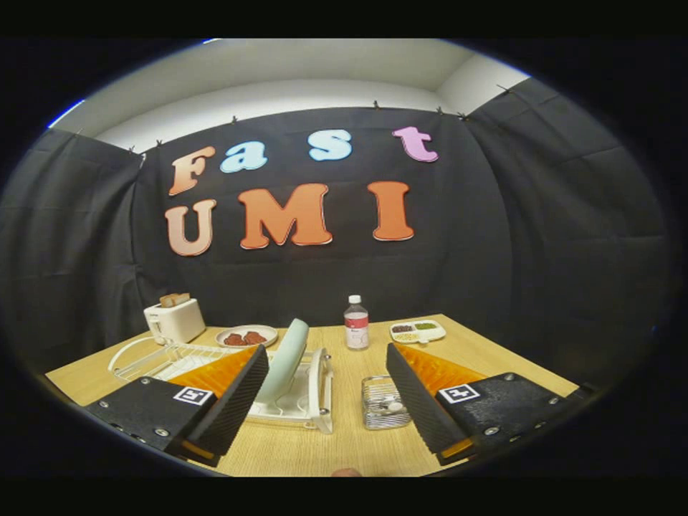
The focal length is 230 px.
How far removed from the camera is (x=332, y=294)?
0.800m

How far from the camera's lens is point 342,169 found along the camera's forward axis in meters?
0.789

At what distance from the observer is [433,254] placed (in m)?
0.806

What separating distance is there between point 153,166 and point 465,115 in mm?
1498

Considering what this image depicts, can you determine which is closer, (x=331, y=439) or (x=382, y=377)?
(x=331, y=439)

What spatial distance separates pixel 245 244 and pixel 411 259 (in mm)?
591

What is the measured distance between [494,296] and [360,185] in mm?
730

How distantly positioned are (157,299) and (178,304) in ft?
1.023

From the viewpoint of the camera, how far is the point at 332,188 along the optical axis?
2.590 ft

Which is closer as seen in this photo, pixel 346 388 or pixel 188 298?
pixel 346 388

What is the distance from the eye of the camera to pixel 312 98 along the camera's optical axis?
830 mm

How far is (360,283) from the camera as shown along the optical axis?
80.1cm

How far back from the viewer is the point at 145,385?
5.3cm

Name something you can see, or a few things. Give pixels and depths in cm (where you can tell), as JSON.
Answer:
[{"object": "small bottle", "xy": [356, 323], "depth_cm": 55.1}, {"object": "white dish rack", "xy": [302, 401], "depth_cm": 32.2}, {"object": "white toaster", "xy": [174, 319], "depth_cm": 54.7}, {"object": "pale green plate", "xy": [288, 358]}, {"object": "divided white tray", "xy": [417, 330], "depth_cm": 63.7}, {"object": "small metal mesh basket", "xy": [385, 402]}]

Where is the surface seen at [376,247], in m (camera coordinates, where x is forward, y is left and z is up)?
(0.800, -0.112, 0.041)

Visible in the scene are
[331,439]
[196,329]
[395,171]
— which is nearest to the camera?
[331,439]

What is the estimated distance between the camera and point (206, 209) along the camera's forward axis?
2.563 ft

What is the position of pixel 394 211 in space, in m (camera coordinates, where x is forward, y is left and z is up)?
(0.799, -0.179, 0.186)
